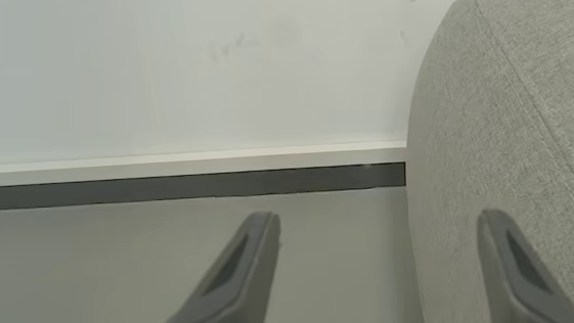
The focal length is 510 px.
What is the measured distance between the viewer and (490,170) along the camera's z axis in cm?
21.8

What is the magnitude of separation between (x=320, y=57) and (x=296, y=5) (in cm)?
5.7

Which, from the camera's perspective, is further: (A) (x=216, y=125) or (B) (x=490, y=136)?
(A) (x=216, y=125)

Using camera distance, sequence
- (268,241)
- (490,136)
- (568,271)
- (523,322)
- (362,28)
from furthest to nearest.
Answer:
(362,28), (490,136), (568,271), (268,241), (523,322)

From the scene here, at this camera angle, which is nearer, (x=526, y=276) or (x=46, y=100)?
(x=526, y=276)

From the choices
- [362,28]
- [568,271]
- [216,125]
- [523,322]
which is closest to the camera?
[523,322]

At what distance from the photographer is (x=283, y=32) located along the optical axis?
526mm

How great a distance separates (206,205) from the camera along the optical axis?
0.653 metres

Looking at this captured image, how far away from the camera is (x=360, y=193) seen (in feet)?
2.052

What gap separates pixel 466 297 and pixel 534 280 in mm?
149

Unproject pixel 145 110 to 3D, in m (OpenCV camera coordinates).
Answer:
(-0.150, -0.054, 0.598)

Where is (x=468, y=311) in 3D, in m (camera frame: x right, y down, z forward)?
(0.082, 0.069, 0.213)

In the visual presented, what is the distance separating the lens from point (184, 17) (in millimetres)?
531

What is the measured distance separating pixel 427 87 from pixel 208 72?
0.941ft

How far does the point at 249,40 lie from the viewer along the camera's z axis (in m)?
0.536

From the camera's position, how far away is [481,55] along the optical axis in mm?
266

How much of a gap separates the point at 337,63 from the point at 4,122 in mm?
376

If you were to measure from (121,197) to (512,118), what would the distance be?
550 millimetres

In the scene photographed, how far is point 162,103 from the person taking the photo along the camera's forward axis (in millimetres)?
591

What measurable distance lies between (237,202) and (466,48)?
41.1 centimetres

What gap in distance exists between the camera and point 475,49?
10.84 inches

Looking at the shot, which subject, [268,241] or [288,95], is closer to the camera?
[268,241]

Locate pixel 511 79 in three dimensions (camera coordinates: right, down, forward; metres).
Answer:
(0.109, -0.041, 0.231)
